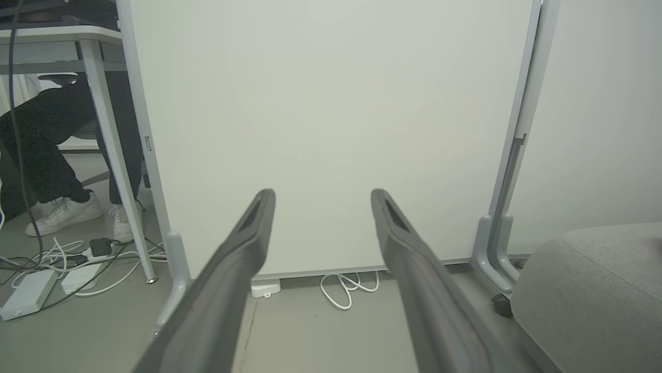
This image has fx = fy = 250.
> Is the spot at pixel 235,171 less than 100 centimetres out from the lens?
Yes.
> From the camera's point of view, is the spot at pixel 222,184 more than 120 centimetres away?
No.
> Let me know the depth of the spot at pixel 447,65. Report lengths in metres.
Roughly 0.645 metres.
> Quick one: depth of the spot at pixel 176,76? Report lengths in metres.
Roughly 0.581 metres.
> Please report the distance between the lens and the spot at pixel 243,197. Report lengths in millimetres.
Roughly 694 millimetres.
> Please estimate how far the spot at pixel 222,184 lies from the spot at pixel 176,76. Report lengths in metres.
Roughly 0.280 metres.
